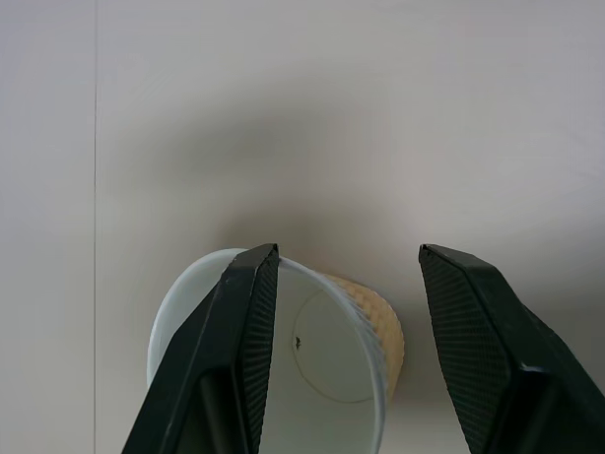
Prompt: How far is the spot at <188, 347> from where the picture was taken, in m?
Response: I'd say 0.064 m.

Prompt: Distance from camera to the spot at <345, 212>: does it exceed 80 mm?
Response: yes

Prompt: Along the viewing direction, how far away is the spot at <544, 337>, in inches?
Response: About 2.4 in.

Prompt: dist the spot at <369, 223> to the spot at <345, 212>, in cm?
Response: The distance is about 1.3 cm.

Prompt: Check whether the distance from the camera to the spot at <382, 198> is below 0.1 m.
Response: no

